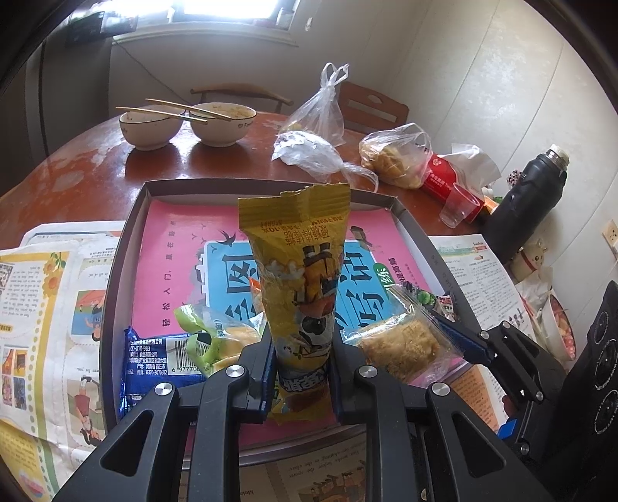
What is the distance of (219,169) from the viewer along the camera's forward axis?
0.301m

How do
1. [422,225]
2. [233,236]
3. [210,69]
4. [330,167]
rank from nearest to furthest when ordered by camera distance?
[233,236] < [330,167] < [422,225] < [210,69]

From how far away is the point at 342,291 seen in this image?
0.675 feet

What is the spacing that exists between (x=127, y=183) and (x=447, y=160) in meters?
0.596

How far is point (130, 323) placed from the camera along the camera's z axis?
0.129m

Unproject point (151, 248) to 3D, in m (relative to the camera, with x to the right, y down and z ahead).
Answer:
(-0.127, -0.013, 0.169)

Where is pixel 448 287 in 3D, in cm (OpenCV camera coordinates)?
(15.8, 2.5, 22.7)

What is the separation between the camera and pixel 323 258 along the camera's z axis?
0.212 ft

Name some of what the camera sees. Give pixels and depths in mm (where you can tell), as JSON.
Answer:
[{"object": "clear cup", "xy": [459, 205]}, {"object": "red tissue pack", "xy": [444, 177], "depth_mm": 429}, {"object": "green packet", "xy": [200, 328], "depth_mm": 113}, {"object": "black flask", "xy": [529, 200]}, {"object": "newspaper", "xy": [46, 309]}, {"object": "shallow grey tray", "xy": [116, 262], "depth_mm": 126}]

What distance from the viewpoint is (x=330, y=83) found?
346 mm

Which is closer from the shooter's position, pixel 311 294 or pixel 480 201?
pixel 311 294

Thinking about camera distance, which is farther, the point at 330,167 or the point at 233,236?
the point at 330,167

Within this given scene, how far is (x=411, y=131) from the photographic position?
392mm

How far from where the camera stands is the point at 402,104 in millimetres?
984

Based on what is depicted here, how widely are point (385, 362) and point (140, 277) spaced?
17.6 centimetres

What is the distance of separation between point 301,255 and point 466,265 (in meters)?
0.374

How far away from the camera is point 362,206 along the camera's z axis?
287mm

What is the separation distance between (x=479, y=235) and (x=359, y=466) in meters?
0.477
